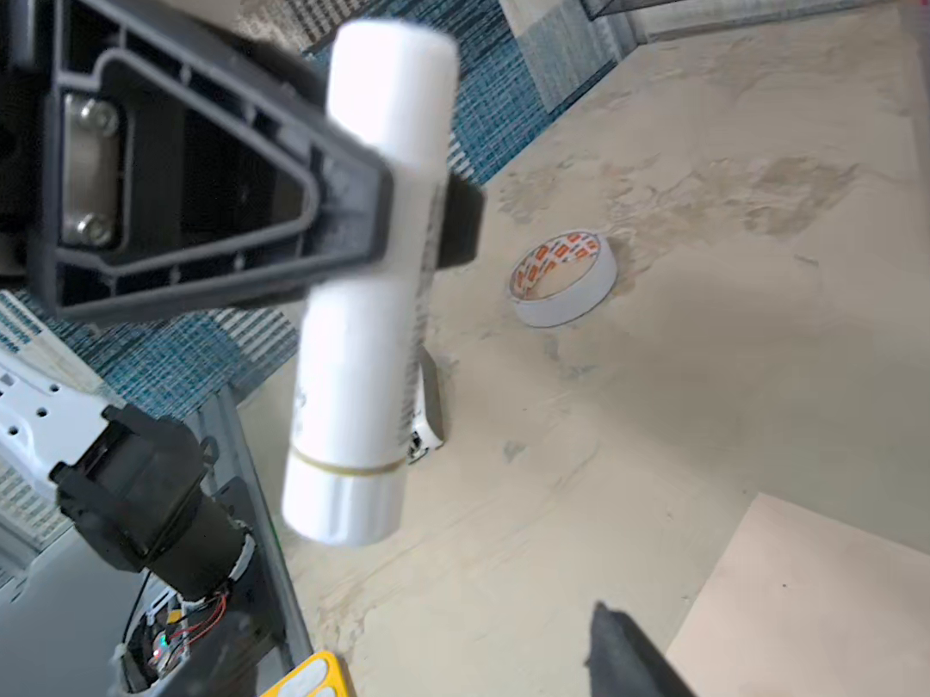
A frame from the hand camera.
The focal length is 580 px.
If you cut the photo in half but wanted to keep the envelope, which half would you keep, left or right?
Right

If I tell a helper to swap the envelope with the tape roll, in which direction would they carry the tape roll across the image, right or left?
Right

With focus locked on the tape roll, does the envelope sit in front of the focus or behind the focus?
In front of the focus

A robot ignoring depth compares the image sizes of the envelope and the tape roll. Would it overestimate or underestimate the true size of the tape roll relative to the envelope?
Underestimate

In pixel coordinates with the origin at the top-left and y increasing downward, which has the larger y value: the envelope or the tape roll?
The envelope

